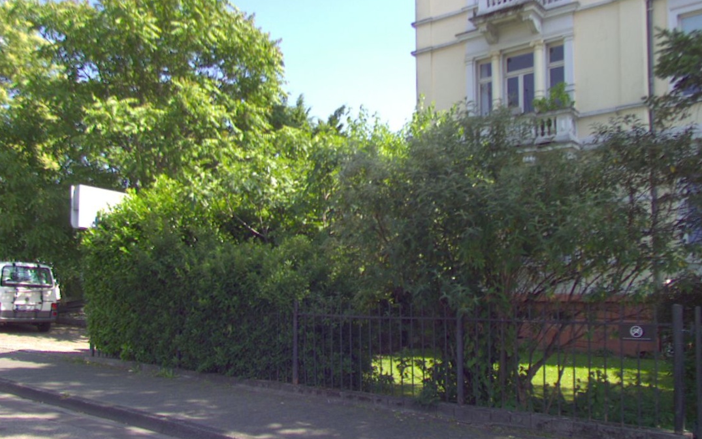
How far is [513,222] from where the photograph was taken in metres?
6.18

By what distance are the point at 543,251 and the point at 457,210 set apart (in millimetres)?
1213

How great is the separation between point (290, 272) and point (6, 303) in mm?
11163

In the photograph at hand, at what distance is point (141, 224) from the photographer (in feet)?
33.9

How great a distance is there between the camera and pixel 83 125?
18.3 metres

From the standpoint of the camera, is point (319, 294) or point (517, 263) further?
point (319, 294)

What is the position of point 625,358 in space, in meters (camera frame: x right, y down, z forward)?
(6.65, 3.30, 16.38)

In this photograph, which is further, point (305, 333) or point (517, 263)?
point (305, 333)

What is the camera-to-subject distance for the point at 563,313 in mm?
6383

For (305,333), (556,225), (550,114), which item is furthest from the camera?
(550,114)

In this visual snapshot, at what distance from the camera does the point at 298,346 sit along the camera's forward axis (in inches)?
326

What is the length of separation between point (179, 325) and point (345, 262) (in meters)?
2.67

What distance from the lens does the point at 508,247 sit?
680 cm

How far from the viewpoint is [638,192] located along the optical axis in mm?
6671

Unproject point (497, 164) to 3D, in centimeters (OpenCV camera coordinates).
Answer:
(158, -57, 731)

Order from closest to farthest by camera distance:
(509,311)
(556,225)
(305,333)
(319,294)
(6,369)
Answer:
(509,311)
(556,225)
(305,333)
(319,294)
(6,369)

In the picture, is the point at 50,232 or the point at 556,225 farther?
the point at 50,232

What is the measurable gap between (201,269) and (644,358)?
1116 cm

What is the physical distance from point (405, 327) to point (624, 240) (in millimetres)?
2516

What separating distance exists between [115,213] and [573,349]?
282 inches

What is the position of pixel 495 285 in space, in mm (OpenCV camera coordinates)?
(1580, 713, 7317)

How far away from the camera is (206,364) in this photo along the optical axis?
29.9 ft

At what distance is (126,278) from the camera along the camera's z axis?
1016 centimetres
